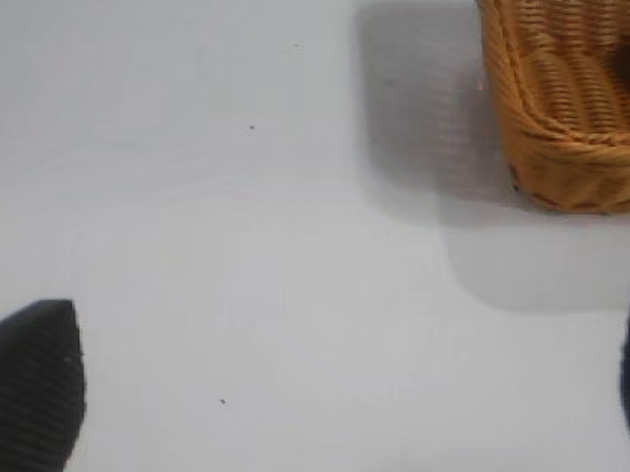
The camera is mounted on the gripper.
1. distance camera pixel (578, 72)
19.7 inches
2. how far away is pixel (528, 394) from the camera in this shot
15.3 inches
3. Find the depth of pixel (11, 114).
19.4 inches
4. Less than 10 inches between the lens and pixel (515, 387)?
no
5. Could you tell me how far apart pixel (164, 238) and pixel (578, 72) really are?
11.3 inches
